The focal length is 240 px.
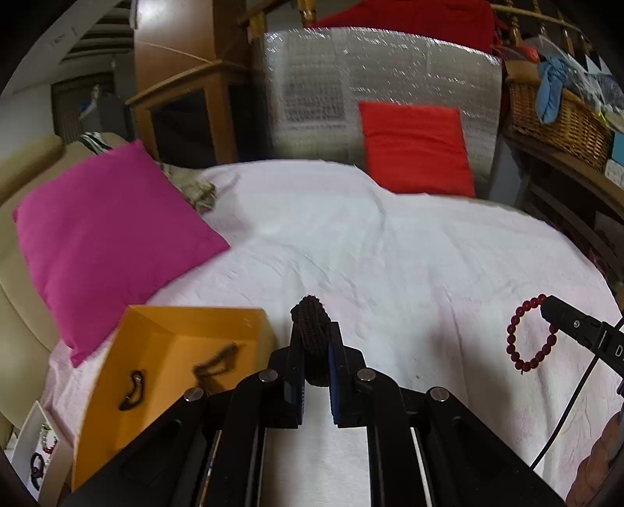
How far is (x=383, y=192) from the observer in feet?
1.848

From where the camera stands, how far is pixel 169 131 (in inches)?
26.66

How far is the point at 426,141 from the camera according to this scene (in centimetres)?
67.4

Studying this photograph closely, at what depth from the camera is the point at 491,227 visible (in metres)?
0.443

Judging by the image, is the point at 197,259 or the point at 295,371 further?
the point at 197,259

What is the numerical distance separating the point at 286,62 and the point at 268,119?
258 mm

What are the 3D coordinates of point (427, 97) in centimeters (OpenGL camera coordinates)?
(44.8, 65.8, -66.9)

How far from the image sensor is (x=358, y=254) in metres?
0.392

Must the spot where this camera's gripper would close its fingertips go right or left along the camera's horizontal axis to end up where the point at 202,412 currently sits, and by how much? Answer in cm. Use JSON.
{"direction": "left", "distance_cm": 3.4}

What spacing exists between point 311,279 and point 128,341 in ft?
0.888

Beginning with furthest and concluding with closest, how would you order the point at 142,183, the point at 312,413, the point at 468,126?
the point at 468,126 → the point at 142,183 → the point at 312,413

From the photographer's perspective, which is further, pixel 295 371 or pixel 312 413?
pixel 312 413

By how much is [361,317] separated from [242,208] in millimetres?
376

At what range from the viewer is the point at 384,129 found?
71.3 cm

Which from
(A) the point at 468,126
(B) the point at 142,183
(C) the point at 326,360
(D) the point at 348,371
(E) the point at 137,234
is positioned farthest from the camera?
(A) the point at 468,126

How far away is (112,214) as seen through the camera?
29.1 centimetres

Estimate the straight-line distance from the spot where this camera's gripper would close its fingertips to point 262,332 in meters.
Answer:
0.096

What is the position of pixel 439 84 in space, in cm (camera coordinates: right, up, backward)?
(49.4, 70.4, -61.9)

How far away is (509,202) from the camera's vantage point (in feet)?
2.852

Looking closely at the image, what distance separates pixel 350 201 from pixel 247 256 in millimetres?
246

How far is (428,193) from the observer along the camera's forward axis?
2.194 ft

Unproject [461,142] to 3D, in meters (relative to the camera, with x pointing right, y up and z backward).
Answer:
(0.565, 0.471, -0.675)

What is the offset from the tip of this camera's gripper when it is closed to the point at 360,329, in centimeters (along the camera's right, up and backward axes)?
(5.9, -3.8, -14.5)

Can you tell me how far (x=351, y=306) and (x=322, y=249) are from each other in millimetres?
145

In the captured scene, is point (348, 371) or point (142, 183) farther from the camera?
point (142, 183)

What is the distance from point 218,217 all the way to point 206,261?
0.149 metres

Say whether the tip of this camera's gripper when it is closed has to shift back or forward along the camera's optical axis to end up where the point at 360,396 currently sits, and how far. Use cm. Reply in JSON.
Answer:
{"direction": "back", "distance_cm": 5.7}
